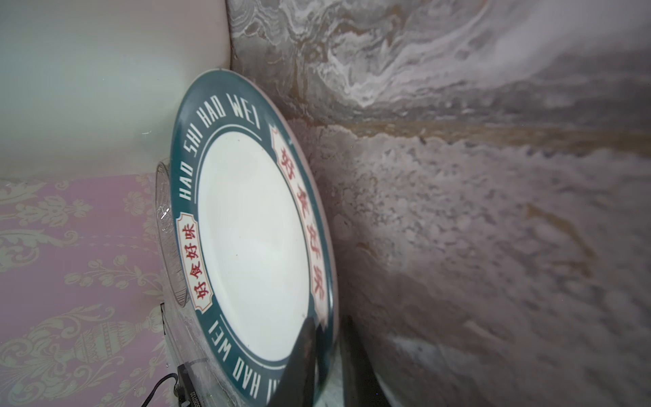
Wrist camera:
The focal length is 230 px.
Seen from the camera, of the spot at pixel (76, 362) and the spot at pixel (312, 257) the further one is the spot at pixel (76, 362).
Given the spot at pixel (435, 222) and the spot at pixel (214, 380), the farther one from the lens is the spot at pixel (214, 380).
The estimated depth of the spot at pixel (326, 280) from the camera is 3.1 inches.
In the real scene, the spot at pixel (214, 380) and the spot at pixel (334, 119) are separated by 12.8 inches, point to point.
